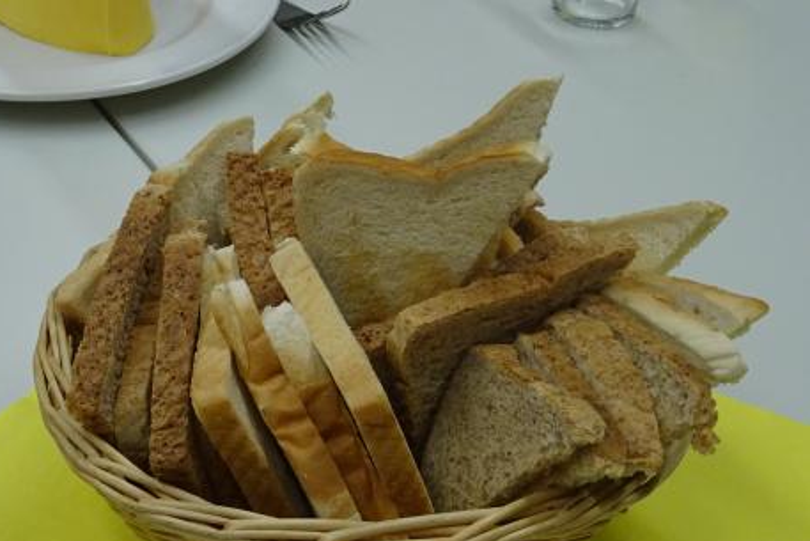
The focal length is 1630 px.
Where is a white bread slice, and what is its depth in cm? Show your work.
Position in the image: (353, 376)
Endpoints: (286, 242), (420, 511)
Size in pixels = sqrt((420 - 286)^2 + (511 - 242)^2) = 301 px
Real size ≈ 10.9 cm
Distance = focal length * real size / size in pixels = 1630 * 10.9 / 301 = 59.0 cm
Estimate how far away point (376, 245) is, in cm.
64.4
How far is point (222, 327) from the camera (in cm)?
60.1
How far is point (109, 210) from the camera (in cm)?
82.9
